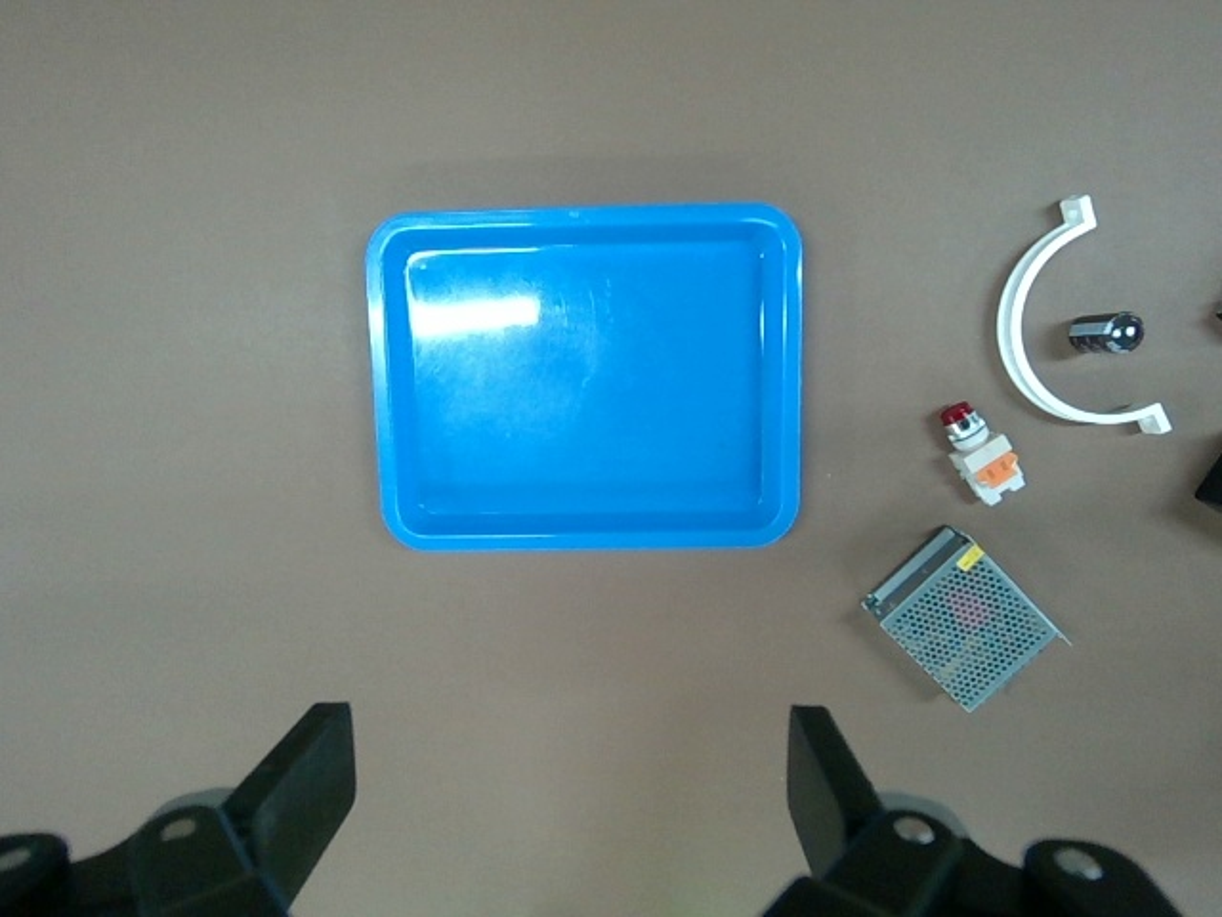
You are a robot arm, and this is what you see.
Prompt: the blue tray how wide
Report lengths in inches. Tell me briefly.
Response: Width-wise, the blue tray comes in at 13 inches.

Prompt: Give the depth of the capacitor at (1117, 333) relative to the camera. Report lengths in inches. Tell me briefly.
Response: Along the camera's viewing axis, the capacitor at (1117, 333) is 21 inches out.

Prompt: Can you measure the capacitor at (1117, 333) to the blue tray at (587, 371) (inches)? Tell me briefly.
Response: From the capacitor at (1117, 333) to the blue tray at (587, 371) it is 16 inches.

